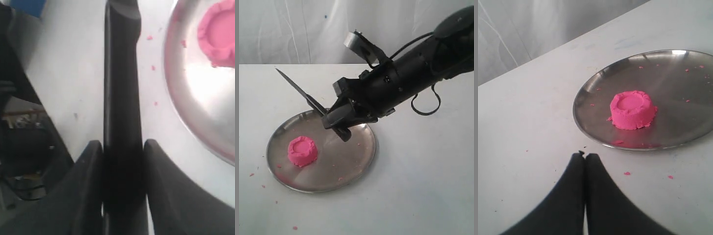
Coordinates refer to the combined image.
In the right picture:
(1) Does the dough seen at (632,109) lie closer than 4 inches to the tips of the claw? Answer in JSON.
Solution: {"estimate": false}
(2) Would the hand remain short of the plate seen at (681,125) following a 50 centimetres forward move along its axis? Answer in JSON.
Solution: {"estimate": false}
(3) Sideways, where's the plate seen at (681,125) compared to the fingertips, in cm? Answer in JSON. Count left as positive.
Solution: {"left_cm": -13.3}
